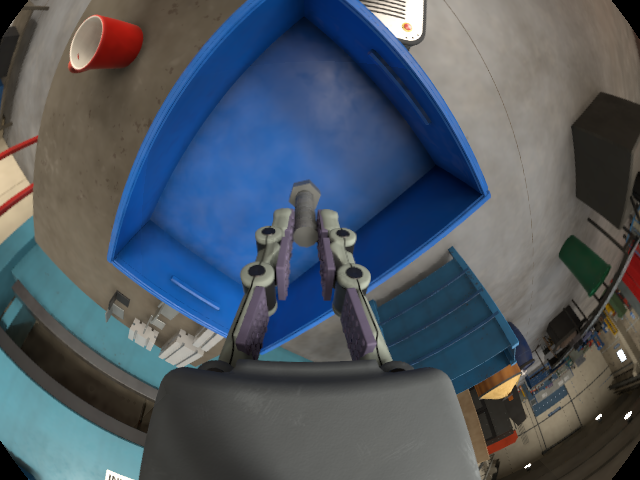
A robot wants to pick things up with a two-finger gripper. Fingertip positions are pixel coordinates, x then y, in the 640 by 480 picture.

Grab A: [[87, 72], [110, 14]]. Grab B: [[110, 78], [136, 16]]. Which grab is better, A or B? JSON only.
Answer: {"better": "A", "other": "slips"}

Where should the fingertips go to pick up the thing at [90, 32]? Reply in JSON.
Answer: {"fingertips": [[91, 73], [112, 14]]}

